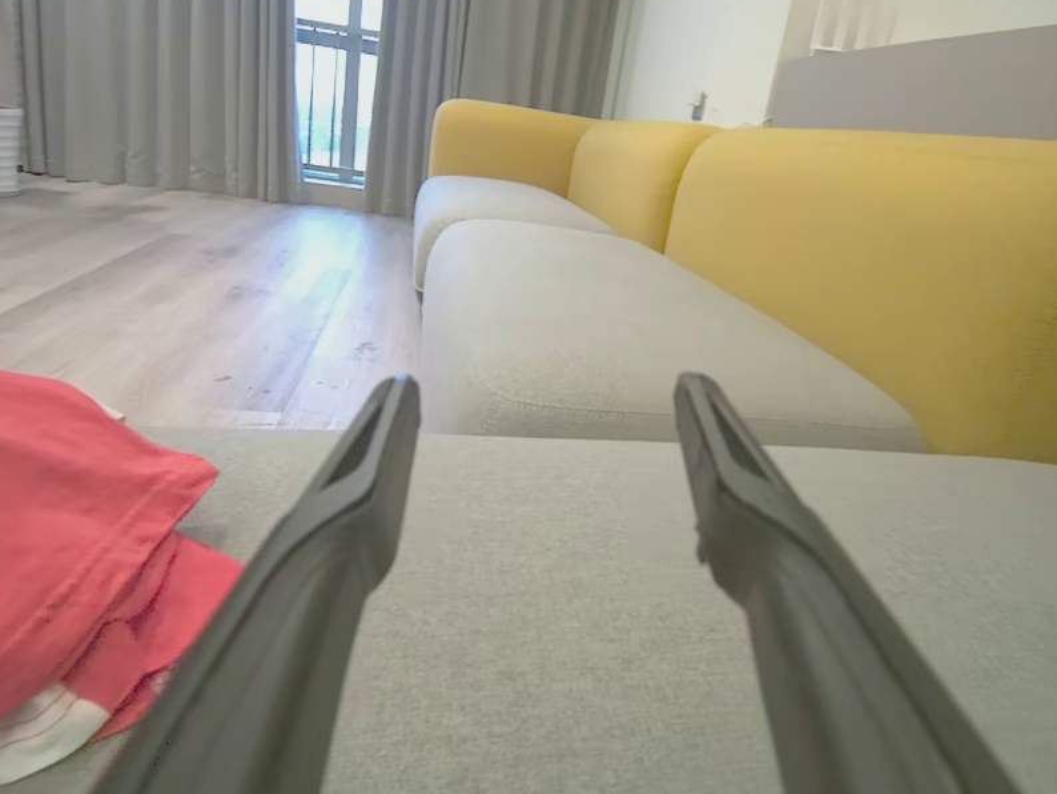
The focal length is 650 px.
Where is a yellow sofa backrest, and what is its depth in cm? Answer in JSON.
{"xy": [1019, 276], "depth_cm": 71.9}
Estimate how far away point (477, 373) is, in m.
0.716
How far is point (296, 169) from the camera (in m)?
3.479
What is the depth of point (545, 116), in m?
2.803
